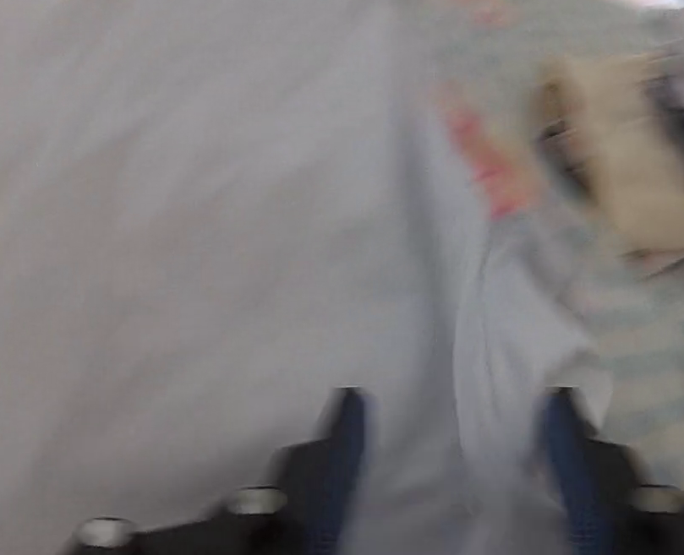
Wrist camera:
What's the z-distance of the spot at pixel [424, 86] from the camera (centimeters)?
about 31.2 cm
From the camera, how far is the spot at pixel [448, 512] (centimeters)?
about 17.4 cm
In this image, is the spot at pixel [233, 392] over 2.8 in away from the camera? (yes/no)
yes
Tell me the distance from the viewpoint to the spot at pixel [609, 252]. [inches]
about 10.5 in
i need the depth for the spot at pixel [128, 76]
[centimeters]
about 23.0 cm
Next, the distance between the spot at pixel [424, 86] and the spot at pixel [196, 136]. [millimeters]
about 155 mm
